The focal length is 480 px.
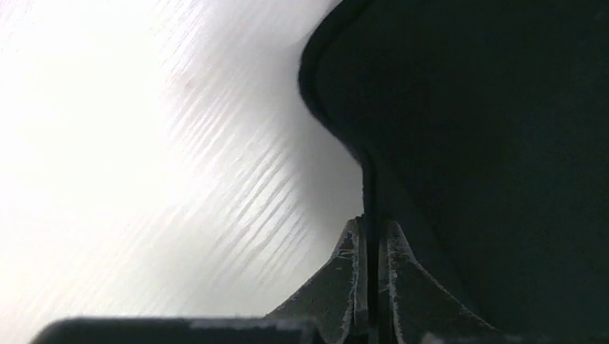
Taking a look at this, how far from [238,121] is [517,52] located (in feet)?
0.39

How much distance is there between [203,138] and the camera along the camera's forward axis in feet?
0.64

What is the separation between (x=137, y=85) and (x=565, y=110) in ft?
0.59

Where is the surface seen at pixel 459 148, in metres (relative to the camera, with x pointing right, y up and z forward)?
(0.069, 0.011, 0.206)

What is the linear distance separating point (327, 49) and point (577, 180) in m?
0.14

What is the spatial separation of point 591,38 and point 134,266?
22.1cm

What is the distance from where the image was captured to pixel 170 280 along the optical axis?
8.62 inches

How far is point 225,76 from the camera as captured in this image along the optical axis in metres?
0.19

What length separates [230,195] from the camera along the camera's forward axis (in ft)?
0.68

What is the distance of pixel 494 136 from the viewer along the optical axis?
0.20 metres

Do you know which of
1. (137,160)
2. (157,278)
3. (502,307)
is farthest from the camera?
(502,307)

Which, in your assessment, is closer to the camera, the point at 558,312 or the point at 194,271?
the point at 194,271

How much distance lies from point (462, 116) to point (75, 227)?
0.17 m

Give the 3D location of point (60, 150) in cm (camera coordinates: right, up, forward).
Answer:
(-8.8, 0.8, 18.9)

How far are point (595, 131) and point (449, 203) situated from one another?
0.258 feet

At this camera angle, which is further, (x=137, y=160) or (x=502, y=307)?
(x=502, y=307)

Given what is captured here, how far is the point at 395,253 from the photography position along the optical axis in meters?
0.11

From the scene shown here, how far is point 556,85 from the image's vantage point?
199 millimetres

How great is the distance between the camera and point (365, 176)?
0.673ft

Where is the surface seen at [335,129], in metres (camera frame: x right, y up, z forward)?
(0.014, 0.017, 0.197)

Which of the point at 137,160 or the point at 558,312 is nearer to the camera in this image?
the point at 137,160

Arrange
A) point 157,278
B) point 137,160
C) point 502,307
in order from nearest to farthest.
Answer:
1. point 137,160
2. point 157,278
3. point 502,307

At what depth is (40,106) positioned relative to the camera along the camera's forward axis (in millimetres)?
182
